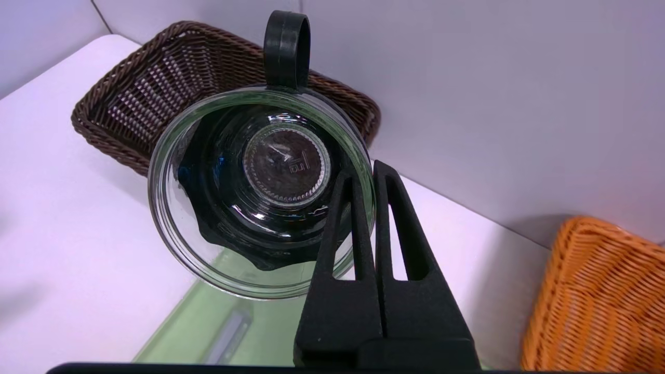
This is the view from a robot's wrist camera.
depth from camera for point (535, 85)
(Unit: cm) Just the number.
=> 26.5
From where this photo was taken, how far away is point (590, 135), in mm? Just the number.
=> 271
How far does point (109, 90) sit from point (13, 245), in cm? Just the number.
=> 21.0
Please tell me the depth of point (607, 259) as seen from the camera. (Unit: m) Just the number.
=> 0.339
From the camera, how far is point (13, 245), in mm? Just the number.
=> 383
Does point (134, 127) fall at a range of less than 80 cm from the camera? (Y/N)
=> Y.
